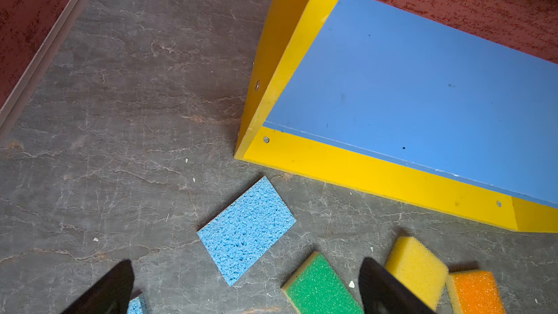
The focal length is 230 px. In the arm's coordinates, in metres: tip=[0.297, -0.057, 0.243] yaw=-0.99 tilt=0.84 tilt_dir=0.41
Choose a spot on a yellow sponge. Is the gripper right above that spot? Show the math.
Yellow sponge: at (415, 266)
Spot straight below the gripper: (214, 244)
Gap right in the image: about 0.284 m
Gap up in the image: about -0.030 m
Image right, in the arm's axes = (cos(yaw), sin(yaw)) = (cos(-0.99), sin(-0.99)) = (0.549, -0.836)
Image up, in the arm's axes = (-sin(yaw), cos(yaw)) = (0.836, 0.549)
Move = gap right * image right + gap up * image up = 0.284 * (0.549, -0.836) + (-0.030) * (0.836, 0.549) = (0.131, -0.254) m
Target = tip + move = (0.297, -0.057) + (0.131, -0.254) = (0.428, -0.311) m
Length of the move = sqrt(0.131^2 + (-0.254)^2) = 0.286 m
Lined up (within 0.02 m)? 0.286 >= 0.02, so no
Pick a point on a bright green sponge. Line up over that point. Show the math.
Bright green sponge: at (317, 293)
Spot straight below the gripper: (214, 244)
Gap right in the image: about 0.134 m
Gap up in the image: about -0.056 m
Image right, in the arm's axes = (cos(yaw), sin(yaw)) = (cos(-0.99), sin(-0.99)) = (0.549, -0.836)
Image up, in the arm's axes = (-sin(yaw), cos(yaw)) = (0.836, 0.549)
Move = gap right * image right + gap up * image up = 0.134 * (0.549, -0.836) + (-0.056) * (0.836, 0.549) = (0.027, -0.143) m
Target = tip + move = (0.297, -0.057) + (0.027, -0.143) = (0.324, -0.200) m
Length of the move = sqrt(0.027^2 + (-0.143)^2) = 0.146 m
Lined up to begin with (within 0.02 m)? 0.146 >= 0.02, so no
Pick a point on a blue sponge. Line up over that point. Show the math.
Blue sponge: at (238, 237)
Spot straight below the gripper: (214, 244)
Gap right in the image: about 0.032 m
Gap up in the image: about 0.008 m
Image right, in the arm's axes = (cos(yaw), sin(yaw)) = (cos(-0.99), sin(-0.99)) = (0.549, -0.836)
Image up, in the arm's axes = (-sin(yaw), cos(yaw)) = (0.836, 0.549)
Move = gap right * image right + gap up * image up = 0.032 * (0.549, -0.836) + 0.008 * (0.836, 0.549) = (0.024, -0.022) m
Target = tip + move = (0.297, -0.057) + (0.024, -0.022) = (0.321, -0.079) m
Length of the move = sqrt(0.024^2 + (-0.022)^2) = 0.033 m
Lined up to begin with (within 0.02 m)? 0.033 >= 0.02, so no
